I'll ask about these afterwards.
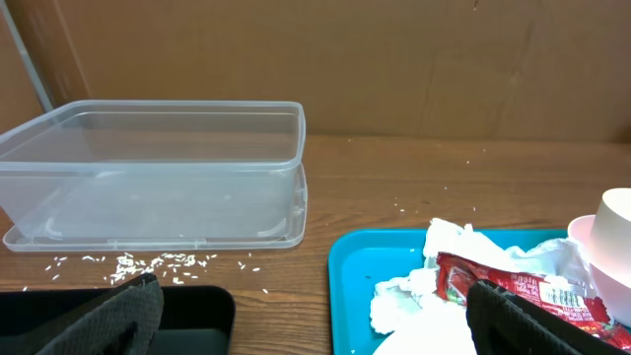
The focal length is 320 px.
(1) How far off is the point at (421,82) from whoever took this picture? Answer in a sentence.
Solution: The point at (421,82) is at a depth of 56 cm.
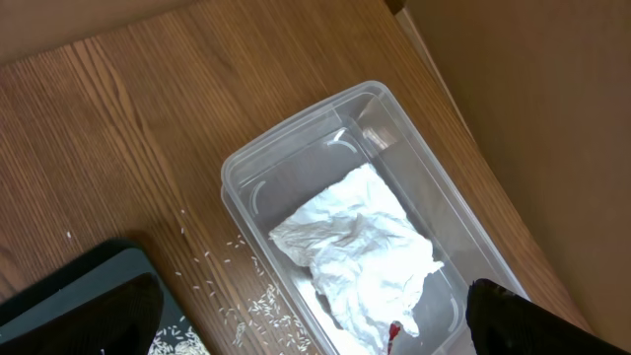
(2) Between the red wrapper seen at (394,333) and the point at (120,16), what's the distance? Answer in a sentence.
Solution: The Euclidean distance from the red wrapper seen at (394,333) to the point at (120,16) measures 47 cm.
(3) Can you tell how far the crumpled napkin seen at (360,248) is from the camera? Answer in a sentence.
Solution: In camera coordinates, the crumpled napkin seen at (360,248) has a depth of 33 cm.
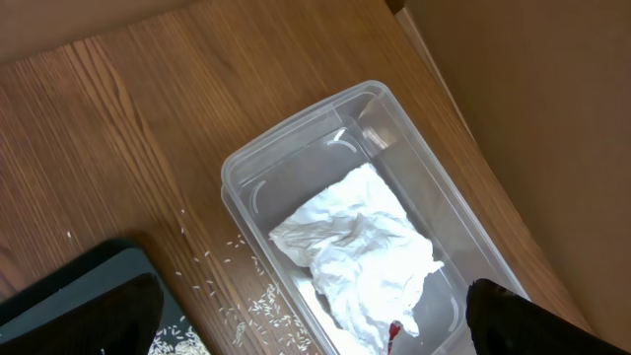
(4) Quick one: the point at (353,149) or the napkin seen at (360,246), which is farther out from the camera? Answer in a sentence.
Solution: Comparing how far the napkin seen at (360,246) and the point at (353,149) are from the camera, the farther is the point at (353,149).
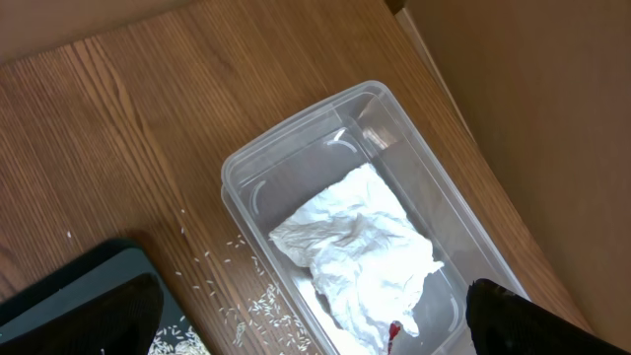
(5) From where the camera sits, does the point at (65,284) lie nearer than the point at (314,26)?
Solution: Yes
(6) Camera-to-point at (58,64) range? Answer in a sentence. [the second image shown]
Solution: The point at (58,64) sits 35 cm from the camera.
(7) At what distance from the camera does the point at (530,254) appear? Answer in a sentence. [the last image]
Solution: Judging by eye, the point at (530,254) is 45 cm from the camera.
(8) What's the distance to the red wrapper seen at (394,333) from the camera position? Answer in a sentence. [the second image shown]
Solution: Along the camera's viewing axis, the red wrapper seen at (394,333) is 34 cm out.
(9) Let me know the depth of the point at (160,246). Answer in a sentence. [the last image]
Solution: Looking through the camera, the point at (160,246) is about 34 cm away.
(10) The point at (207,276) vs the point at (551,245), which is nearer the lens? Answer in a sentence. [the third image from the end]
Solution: Of the point at (207,276) and the point at (551,245), the camera is closer to the point at (207,276).
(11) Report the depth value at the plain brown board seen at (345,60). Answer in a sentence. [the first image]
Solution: Seen from the camera, the plain brown board seen at (345,60) lies at a depth of 54 cm.
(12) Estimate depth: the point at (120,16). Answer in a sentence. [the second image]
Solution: The z-distance from the camera to the point at (120,16) is 37 cm.
